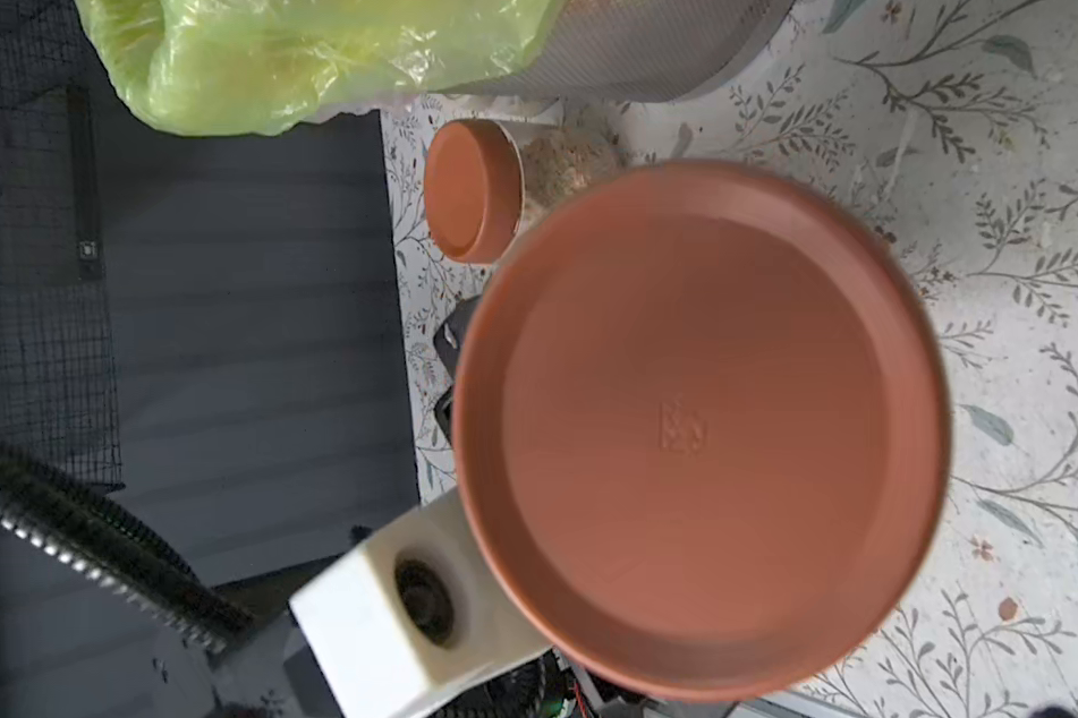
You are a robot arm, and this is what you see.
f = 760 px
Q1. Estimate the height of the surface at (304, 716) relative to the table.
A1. 0.302 m

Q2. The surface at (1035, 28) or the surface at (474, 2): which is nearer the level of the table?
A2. the surface at (1035, 28)

